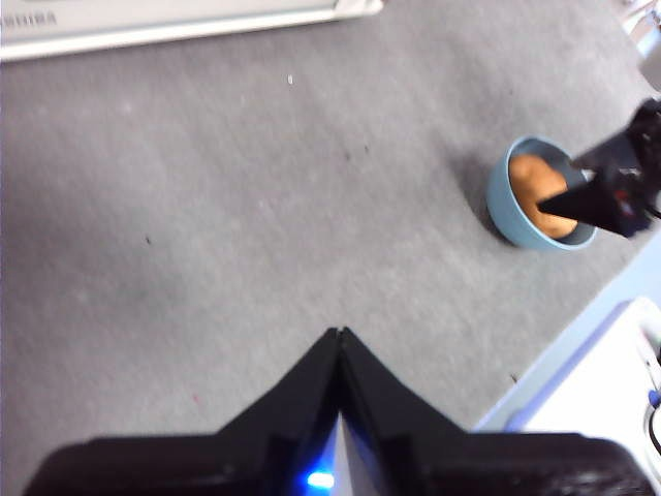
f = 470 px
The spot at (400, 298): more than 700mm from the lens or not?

No

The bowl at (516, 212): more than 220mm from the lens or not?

Yes

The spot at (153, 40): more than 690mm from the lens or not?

No

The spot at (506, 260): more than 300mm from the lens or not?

Yes

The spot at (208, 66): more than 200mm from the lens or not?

Yes

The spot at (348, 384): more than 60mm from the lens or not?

Yes

